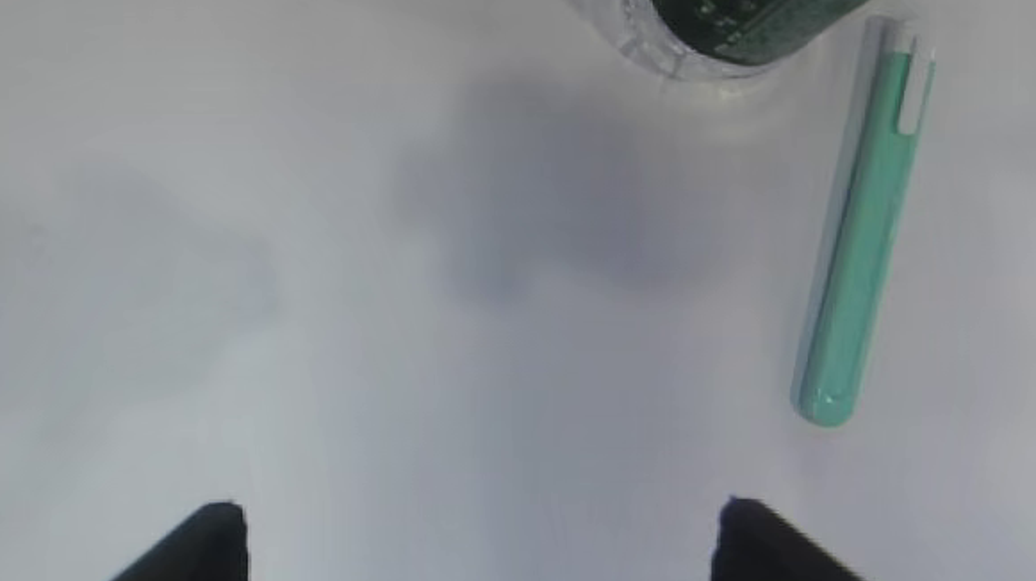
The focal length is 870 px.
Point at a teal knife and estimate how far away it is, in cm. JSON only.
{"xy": [862, 237], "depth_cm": 27.0}
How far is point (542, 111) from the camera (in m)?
0.267
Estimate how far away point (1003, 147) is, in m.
0.285
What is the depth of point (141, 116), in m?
0.254
